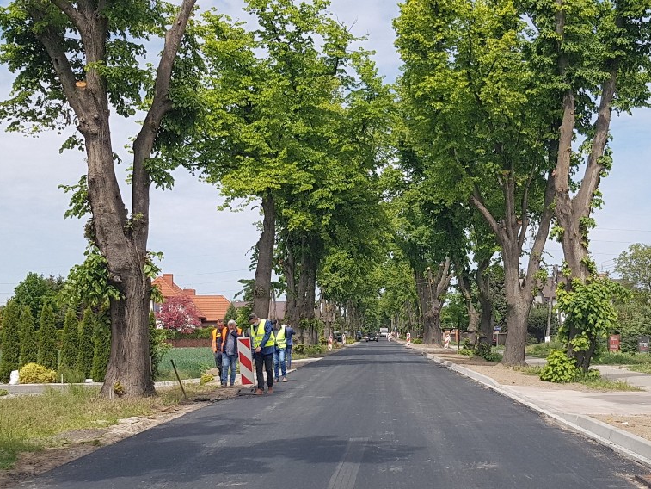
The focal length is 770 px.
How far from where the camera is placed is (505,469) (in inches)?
336

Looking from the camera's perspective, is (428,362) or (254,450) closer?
(254,450)

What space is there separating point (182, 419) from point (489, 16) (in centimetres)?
1945

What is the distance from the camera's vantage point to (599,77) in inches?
876

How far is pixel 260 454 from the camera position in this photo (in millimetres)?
9595

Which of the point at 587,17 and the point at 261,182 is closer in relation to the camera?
the point at 587,17

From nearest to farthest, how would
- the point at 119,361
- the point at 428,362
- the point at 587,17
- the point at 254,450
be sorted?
the point at 254,450
the point at 119,361
the point at 587,17
the point at 428,362

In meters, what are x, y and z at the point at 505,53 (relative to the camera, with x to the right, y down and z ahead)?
(6.20, -6.58, 26.54)

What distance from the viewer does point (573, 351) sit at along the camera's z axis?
2212cm

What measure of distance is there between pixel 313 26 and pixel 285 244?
1299 cm

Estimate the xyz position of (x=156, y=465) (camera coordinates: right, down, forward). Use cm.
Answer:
(-199, 259, 898)

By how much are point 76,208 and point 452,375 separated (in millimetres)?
14286

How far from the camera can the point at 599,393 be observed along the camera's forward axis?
1865 cm

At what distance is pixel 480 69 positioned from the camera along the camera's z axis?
2759cm

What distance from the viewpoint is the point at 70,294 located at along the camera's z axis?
1561 cm

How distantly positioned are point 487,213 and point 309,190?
8.51m

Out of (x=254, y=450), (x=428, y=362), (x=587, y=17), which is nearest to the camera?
(x=254, y=450)

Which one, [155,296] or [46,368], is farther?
[46,368]

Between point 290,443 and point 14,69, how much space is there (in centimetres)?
1120

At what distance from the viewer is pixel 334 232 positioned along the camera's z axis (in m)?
36.7

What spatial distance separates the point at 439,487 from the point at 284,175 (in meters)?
23.7

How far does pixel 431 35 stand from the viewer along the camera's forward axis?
28221 millimetres

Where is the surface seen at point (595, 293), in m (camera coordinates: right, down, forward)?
(7.45, 1.34, 21.22)
